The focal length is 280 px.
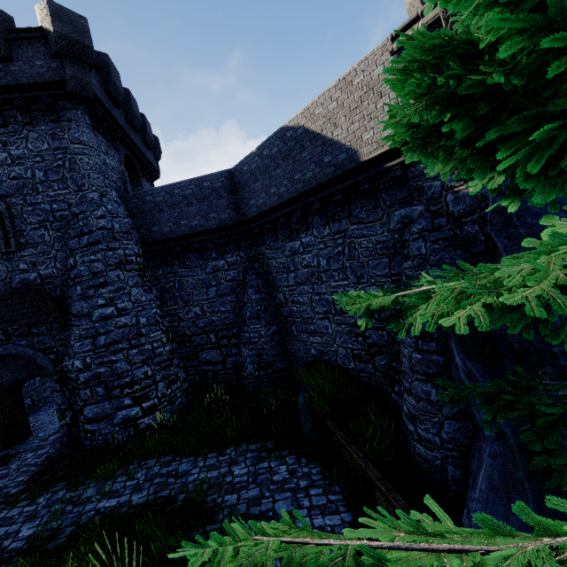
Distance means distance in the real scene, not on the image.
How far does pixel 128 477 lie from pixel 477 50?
11768mm

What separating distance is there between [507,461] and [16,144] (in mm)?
18414

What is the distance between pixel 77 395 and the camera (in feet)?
38.3

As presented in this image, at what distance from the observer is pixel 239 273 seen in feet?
46.6

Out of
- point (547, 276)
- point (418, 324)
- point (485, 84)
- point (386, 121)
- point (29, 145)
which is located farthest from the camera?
point (29, 145)

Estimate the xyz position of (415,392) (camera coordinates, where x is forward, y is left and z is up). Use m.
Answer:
(7.01, -3.28, -2.68)

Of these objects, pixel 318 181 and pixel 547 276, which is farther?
pixel 318 181

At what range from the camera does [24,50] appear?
435 inches

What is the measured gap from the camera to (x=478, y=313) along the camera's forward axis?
190 centimetres

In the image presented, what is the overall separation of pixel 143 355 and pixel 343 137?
1101 cm

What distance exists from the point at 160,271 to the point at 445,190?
13.0m

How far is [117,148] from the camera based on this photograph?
48.1 ft

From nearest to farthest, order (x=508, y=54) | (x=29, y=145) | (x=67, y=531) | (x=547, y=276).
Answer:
(x=508, y=54) < (x=547, y=276) < (x=67, y=531) < (x=29, y=145)

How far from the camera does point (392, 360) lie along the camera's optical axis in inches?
354

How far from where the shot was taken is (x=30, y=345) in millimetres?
11812

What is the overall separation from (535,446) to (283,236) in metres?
10.3

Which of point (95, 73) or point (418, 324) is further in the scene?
point (95, 73)

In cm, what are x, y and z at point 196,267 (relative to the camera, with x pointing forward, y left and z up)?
(1445, 445, 84)

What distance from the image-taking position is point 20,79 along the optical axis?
11.0 meters

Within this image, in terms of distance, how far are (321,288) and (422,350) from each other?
15.4 feet

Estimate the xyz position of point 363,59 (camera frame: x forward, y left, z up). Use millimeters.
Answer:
(7465, -2111, 5890)

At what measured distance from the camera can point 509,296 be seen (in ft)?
5.57

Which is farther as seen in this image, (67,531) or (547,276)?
(67,531)
